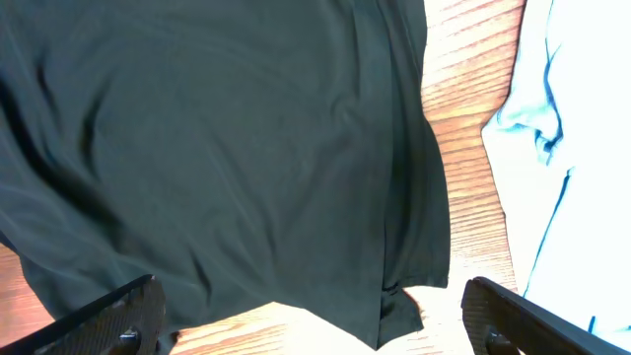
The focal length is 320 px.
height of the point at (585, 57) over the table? About 24 mm.
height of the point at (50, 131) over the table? About 0 mm.
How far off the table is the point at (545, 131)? About 29 mm.
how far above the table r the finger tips About 191 mm.
